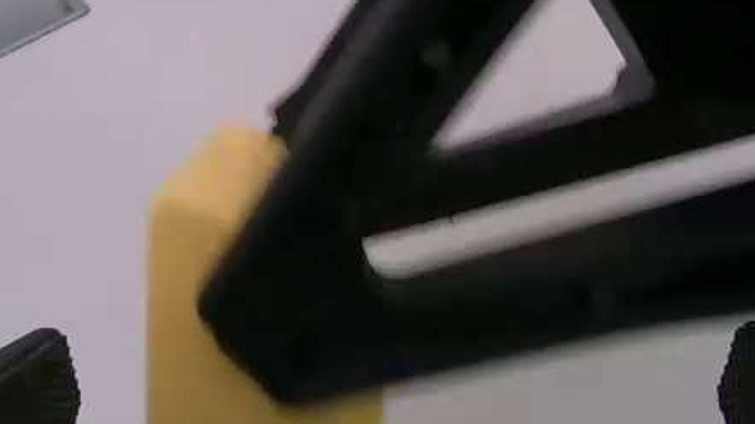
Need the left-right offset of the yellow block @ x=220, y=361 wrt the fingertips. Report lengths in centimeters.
1.7 centimeters left
